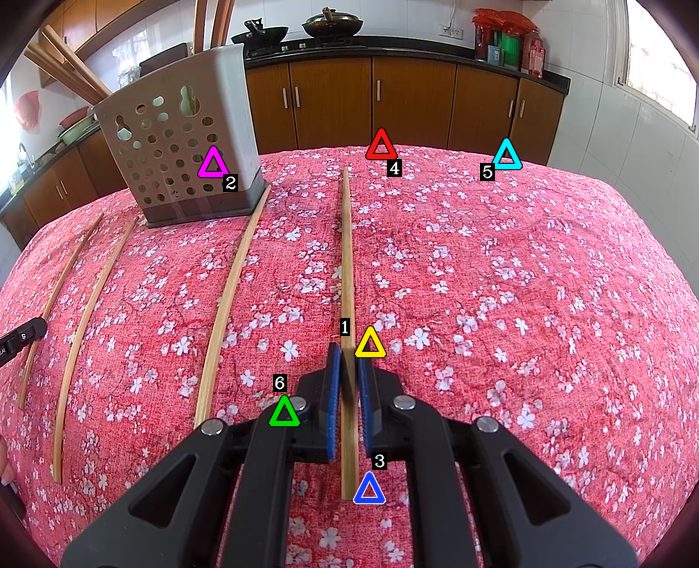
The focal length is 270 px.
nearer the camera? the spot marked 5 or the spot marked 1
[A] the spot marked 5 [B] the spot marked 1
B
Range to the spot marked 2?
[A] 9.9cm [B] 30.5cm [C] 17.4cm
C
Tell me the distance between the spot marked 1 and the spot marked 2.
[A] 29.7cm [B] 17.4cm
B
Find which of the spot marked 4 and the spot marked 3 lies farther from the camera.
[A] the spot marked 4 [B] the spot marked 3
A
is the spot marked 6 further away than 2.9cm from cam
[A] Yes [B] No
A
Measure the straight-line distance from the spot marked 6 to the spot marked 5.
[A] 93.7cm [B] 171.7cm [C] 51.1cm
B
